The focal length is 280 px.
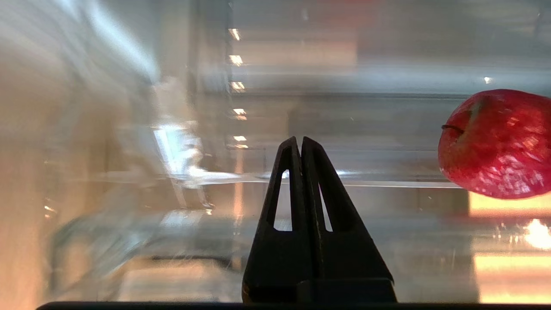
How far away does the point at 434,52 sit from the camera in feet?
0.877

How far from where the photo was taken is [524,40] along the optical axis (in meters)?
0.263

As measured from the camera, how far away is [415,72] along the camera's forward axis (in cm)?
27.7

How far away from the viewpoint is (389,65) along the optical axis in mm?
273

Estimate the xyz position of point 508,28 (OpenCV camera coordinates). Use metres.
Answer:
(0.215, -0.119, 0.258)

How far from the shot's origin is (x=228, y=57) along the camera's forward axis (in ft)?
0.814

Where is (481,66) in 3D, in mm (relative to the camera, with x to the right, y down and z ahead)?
(202, -89, 274)

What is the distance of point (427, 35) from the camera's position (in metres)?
0.257

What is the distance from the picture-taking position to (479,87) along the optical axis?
0.911ft

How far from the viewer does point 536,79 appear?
0.896 ft

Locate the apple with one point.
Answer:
(495, 144)
